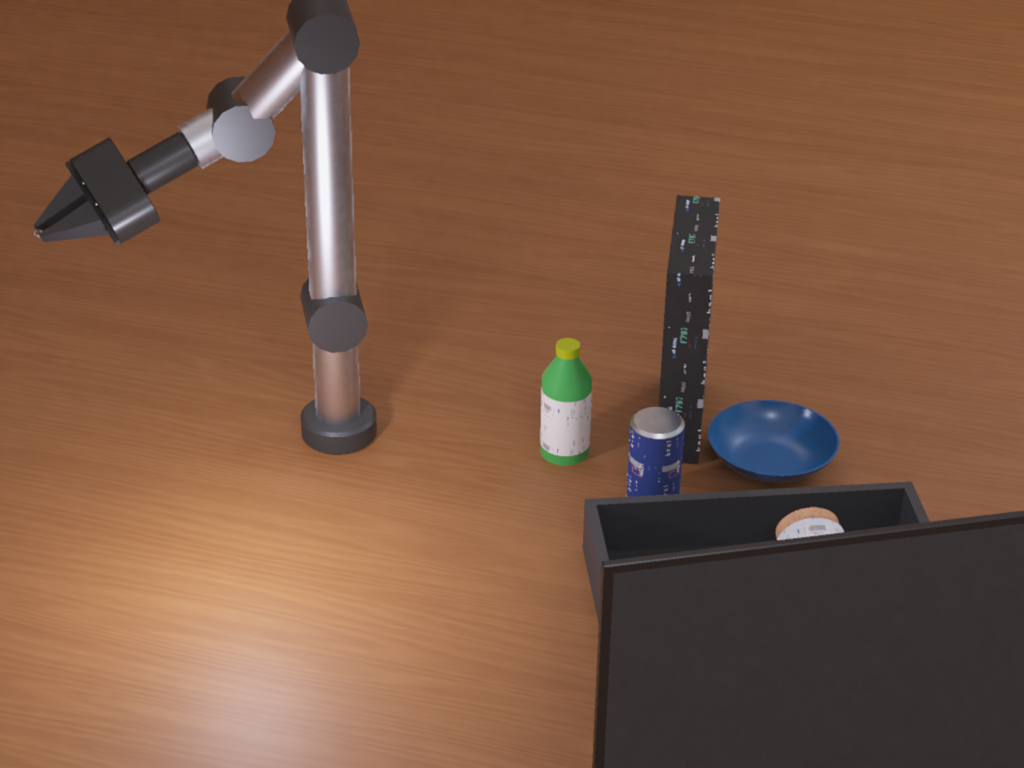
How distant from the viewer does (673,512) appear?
2420 mm

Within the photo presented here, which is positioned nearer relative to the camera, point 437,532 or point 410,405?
point 437,532

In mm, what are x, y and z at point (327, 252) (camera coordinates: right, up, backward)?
(-225, 160, -2458)

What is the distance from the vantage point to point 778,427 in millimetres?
2646

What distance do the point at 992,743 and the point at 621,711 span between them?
386 mm

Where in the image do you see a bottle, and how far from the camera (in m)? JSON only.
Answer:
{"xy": [566, 406], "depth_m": 2.542}

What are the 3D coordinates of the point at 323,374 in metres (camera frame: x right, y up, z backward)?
(-0.239, 0.012, -2.562)

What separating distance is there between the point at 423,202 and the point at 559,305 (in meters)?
0.368

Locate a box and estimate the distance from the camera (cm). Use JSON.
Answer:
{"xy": [689, 315], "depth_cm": 247.5}

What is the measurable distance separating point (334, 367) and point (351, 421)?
90 mm

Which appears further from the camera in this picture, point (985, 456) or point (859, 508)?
point (985, 456)

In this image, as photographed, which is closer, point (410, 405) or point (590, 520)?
point (590, 520)

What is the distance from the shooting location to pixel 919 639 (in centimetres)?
183.7

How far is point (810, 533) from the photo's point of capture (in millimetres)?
2262

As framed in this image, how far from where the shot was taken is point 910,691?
1.872m

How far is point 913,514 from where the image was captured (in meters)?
2.403

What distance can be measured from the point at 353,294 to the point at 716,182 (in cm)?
91.9

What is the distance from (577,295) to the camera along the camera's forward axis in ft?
9.651

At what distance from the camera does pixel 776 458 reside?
2604mm
